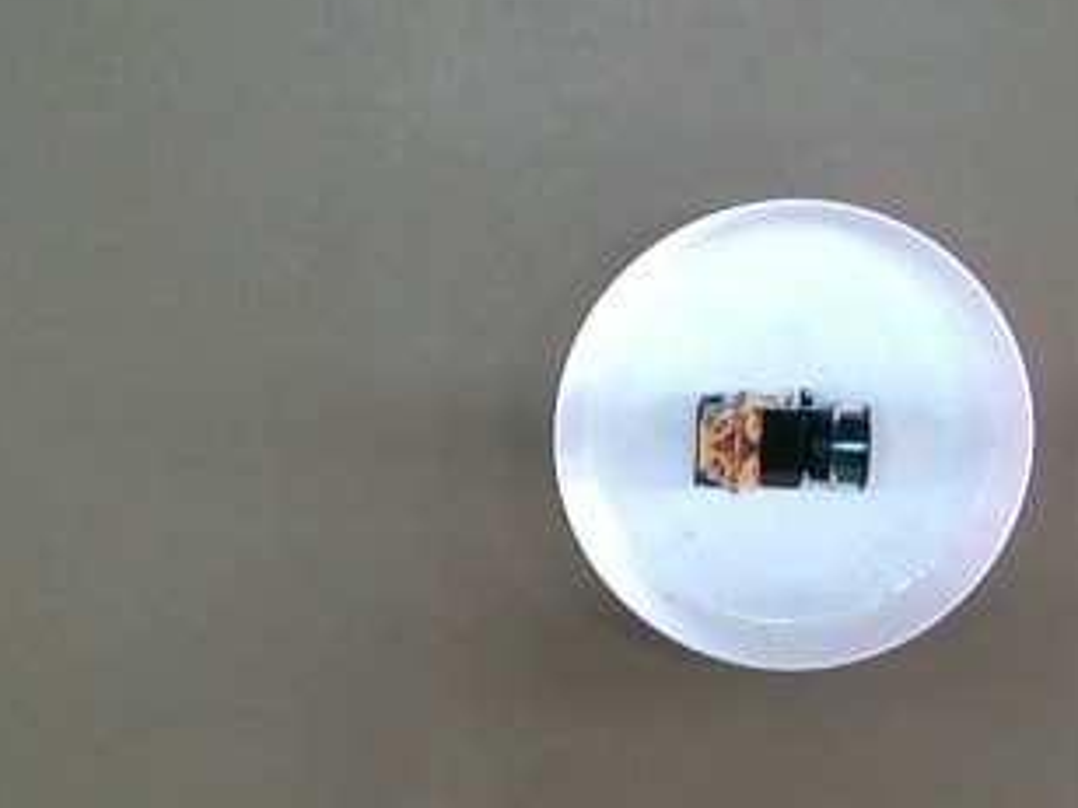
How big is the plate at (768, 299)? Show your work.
Actual span: about 18.5 cm
Opposite edges: (554, 435), (1030, 435)
Span in the image = 1030 - 554 = 476 px
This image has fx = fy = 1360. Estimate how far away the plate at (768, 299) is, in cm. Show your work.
Distance = focal length * actual span / span in the image = 1360 * 18.5 / 476 = 52.9 cm
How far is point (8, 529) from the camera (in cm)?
54.2
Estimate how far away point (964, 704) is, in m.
0.56
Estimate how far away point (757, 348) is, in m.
0.53
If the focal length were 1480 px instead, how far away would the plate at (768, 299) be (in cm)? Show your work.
Distance = focal length * actual span / span in the image = 1480 * 18.5 / 476 = 57.5 cm
